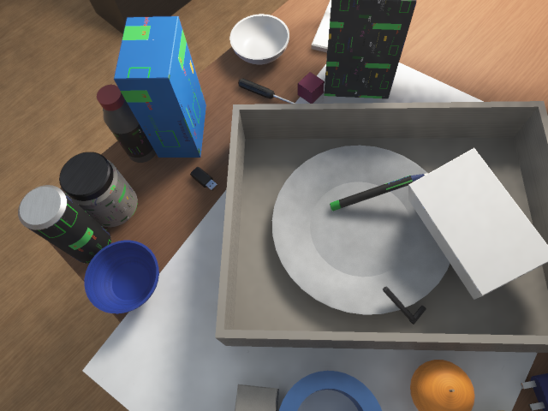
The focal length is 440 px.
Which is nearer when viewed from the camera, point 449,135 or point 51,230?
point 51,230

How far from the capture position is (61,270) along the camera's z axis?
1.274 m

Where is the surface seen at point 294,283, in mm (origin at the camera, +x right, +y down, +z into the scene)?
(27, 99, 561)

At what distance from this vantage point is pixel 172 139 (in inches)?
23.81

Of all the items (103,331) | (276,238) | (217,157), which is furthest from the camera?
(103,331)

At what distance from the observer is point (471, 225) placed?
48.7 cm

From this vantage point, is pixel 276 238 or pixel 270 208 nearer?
pixel 276 238

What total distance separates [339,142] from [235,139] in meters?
0.162

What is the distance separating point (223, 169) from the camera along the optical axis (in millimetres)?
637

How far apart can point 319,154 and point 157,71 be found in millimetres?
241

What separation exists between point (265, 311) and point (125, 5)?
131.3 cm

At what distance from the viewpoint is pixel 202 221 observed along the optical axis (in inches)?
23.85

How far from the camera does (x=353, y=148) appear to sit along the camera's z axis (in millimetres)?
615

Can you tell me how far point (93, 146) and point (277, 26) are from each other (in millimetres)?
940

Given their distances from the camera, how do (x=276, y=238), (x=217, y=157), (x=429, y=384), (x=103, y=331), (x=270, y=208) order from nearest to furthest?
(x=429, y=384) < (x=276, y=238) < (x=270, y=208) < (x=217, y=157) < (x=103, y=331)

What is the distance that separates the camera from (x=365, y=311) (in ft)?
1.721

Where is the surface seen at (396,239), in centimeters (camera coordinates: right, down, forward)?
(15.8, 4.4, 57.4)

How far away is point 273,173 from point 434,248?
0.236 metres

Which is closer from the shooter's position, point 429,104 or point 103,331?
point 429,104

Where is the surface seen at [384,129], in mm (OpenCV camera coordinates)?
(154, -106, 620)

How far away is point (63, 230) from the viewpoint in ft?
1.613

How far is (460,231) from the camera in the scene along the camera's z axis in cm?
48.9

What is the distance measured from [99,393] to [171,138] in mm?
839
